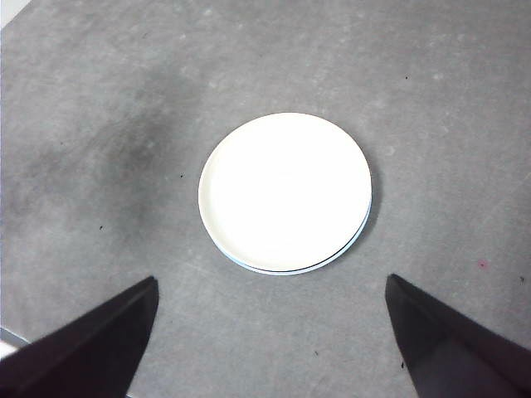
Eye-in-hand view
Can you confirm the white plate at column 284, row 184 lies to the right of the end effector?
(1) Yes
(2) No
(1)
Would the gripper still be short of the white plate at column 284, row 184 after advancing 50 cm in the direction it points?
(1) Yes
(2) No
(2)
